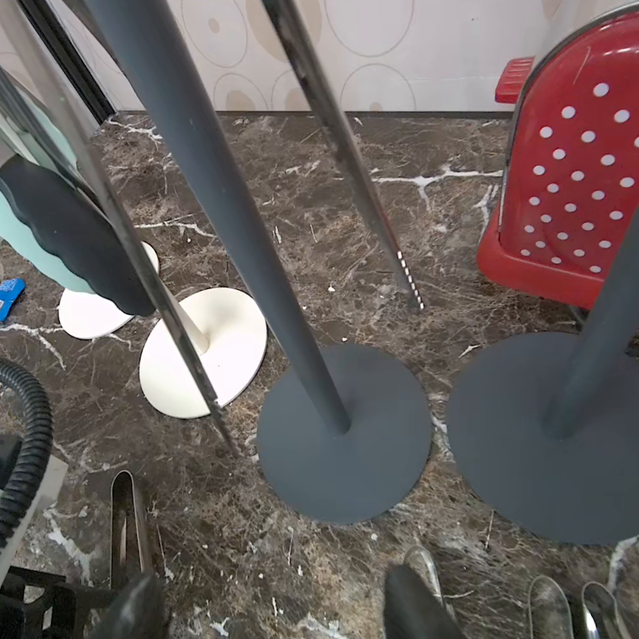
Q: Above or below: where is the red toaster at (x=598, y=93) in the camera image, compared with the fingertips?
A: above
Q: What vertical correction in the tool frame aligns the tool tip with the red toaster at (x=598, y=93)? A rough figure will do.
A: up: 10 centimetres
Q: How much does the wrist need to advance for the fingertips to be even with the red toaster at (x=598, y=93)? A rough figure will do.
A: 19 centimetres
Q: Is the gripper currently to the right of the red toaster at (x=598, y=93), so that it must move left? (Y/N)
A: N
